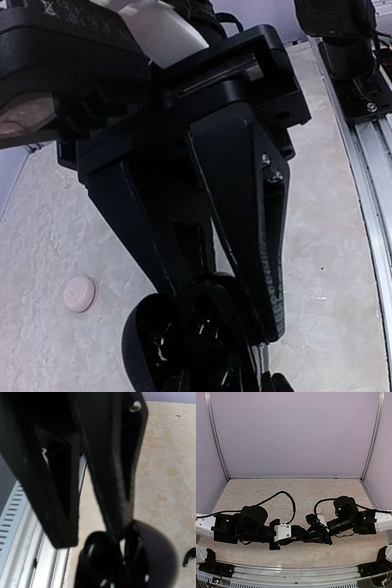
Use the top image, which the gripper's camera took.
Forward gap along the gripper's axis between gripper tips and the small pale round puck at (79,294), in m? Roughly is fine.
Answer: 0.25 m
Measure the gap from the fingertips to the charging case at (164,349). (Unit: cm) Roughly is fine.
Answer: 2 cm
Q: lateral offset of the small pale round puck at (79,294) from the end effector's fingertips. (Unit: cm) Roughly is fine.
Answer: 18 cm to the left
